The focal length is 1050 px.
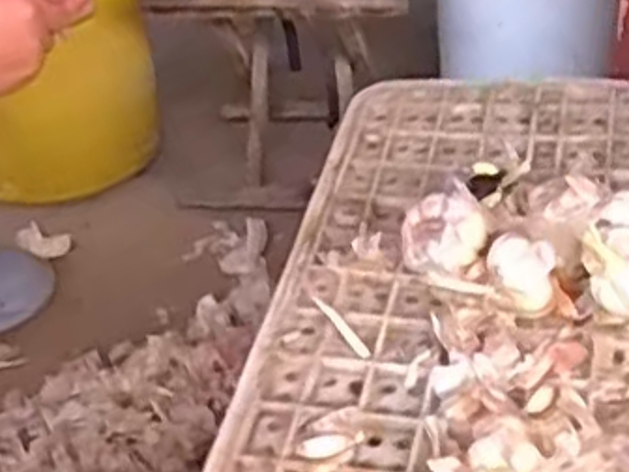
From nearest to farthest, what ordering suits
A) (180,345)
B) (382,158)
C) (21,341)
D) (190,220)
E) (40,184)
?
(382,158) < (180,345) < (21,341) < (190,220) < (40,184)

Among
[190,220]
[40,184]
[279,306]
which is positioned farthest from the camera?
[40,184]

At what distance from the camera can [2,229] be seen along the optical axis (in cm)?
129.8

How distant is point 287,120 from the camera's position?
141.3 centimetres

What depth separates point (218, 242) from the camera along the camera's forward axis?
1.25 metres

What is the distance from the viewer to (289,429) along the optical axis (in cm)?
65.7

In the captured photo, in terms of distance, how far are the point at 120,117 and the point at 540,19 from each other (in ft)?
1.83

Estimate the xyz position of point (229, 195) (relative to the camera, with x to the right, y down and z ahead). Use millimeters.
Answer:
(-105, -50, 1294)

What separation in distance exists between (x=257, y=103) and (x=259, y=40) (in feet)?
0.43

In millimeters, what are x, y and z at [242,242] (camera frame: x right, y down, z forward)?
(-86, 8, 1252)

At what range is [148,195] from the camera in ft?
4.40

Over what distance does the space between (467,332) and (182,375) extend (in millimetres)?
383

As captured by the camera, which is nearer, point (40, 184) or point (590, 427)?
point (590, 427)

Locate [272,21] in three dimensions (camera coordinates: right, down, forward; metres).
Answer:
(-0.049, -0.251, 1.226)

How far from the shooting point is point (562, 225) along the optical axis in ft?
2.29

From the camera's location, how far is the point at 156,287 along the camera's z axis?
121.2 cm

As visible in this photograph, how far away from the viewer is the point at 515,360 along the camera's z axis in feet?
2.15

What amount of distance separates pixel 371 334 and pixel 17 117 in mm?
782

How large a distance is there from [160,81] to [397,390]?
774 mm

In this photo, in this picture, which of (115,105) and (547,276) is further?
(115,105)

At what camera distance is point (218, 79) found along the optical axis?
1341 millimetres

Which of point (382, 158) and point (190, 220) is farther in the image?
point (190, 220)

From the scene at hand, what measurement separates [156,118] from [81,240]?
211mm
